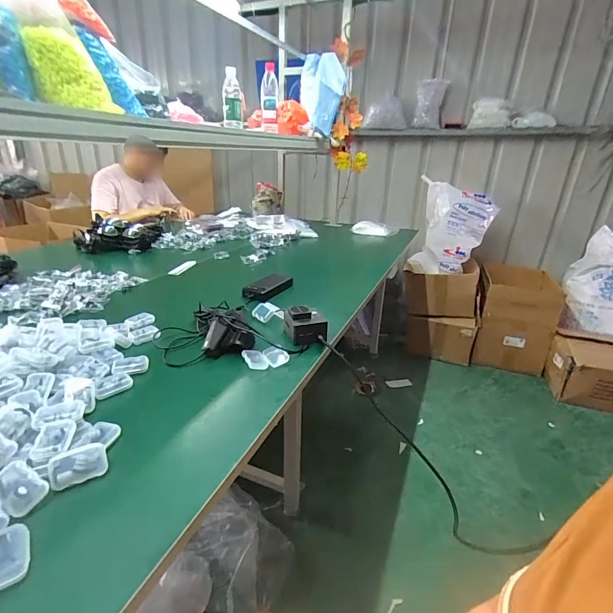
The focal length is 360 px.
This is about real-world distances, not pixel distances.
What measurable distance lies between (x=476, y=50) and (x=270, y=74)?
115.4 centimetres

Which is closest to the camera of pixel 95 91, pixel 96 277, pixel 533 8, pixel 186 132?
pixel 95 91

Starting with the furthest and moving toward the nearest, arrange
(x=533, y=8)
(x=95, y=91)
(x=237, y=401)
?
(x=533, y=8), (x=95, y=91), (x=237, y=401)

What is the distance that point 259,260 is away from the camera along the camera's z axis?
1.222 metres

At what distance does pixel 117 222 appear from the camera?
1270mm

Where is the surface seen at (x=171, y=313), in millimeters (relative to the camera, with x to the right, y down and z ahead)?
(-381, 19, 1018)

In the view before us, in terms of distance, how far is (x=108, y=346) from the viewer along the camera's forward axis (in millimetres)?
640

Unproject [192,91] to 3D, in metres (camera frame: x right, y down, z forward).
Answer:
(-0.752, -1.423, 2.385)

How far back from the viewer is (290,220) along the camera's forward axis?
5.442 ft

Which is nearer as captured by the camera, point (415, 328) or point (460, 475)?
point (460, 475)

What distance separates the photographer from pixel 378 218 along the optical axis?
2.060 metres

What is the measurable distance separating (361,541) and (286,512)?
0.809 feet

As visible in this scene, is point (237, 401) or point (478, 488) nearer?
point (237, 401)

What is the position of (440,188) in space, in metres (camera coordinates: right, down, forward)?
(0.731, -0.646, 1.968)

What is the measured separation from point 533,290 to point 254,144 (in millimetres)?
1548

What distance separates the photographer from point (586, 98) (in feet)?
5.767

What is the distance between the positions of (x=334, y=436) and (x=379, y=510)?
1.010 feet

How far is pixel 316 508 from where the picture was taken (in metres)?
1.162

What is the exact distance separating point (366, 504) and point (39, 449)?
108.7cm

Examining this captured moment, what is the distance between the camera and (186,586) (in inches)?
32.34

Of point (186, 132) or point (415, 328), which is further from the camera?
point (415, 328)

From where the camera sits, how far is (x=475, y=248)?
200.2 centimetres

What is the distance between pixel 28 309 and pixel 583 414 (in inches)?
82.62
